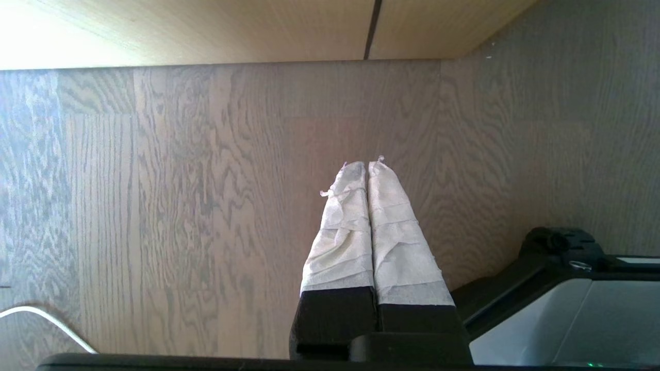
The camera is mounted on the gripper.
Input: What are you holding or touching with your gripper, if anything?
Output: Nothing
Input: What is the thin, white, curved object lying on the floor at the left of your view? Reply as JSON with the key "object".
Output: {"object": "cable"}
Input: What's the length of the vector from point x=171, y=67 to the floor at x=154, y=206? Answer in a sentence.
Output: Taking depth into account, point x=171, y=67 and the floor at x=154, y=206 are 25.3 cm apart.
Input: How much farther from the viewer is point x=223, y=319 than point x=565, y=244? Answer in a sentence.
Output: The distance from the camera to point x=223, y=319 exceeds that to point x=565, y=244 by 23.0 cm.
Input: Where along the depth axis is the floor at x=154, y=206, counting from the camera? Answer in a sentence.
Output: The z-distance from the camera to the floor at x=154, y=206 is 62.1 cm.
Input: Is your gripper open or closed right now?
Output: Closed, or very nearly
